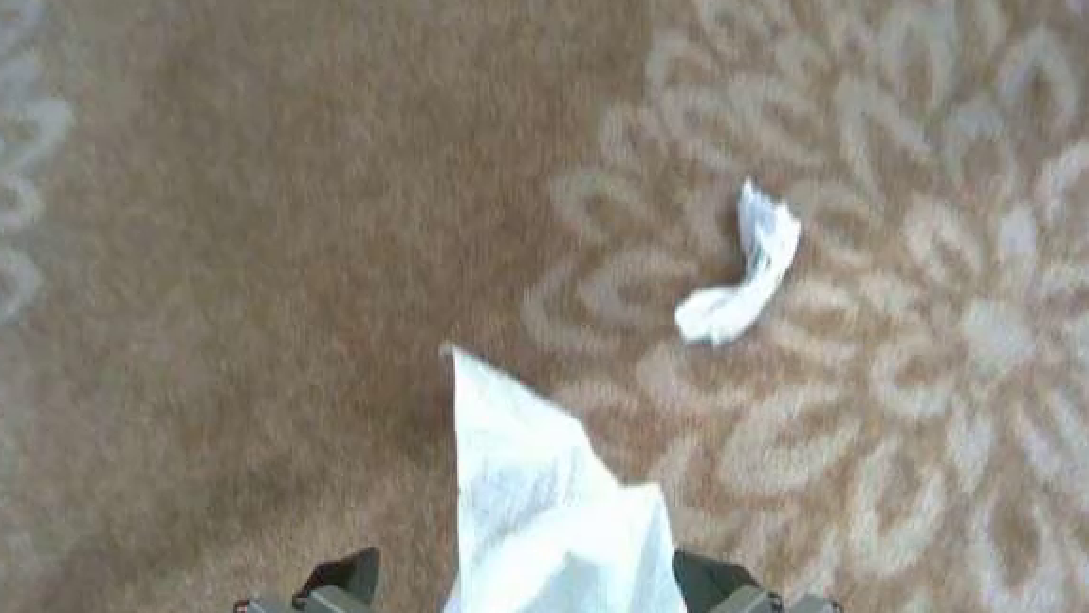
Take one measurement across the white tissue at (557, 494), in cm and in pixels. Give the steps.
Actual span ≈ 9.3 cm
Opposite edges: (457, 491), (664, 499)
Span in pixels = √((664 − 457)² + (499 − 491)²) = 207 px
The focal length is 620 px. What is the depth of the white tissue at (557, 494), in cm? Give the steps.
Depth = focal length × actual span / span in pixels = 620 × 9.3 / 207 = 27.9 cm
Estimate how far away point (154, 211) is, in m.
0.384
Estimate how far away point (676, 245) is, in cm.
32.9
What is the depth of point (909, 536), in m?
0.270
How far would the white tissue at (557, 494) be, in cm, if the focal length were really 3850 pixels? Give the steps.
Depth = focal length × actual span / span in pixels = 3850 × 9.3 / 207 = 173.0 cm
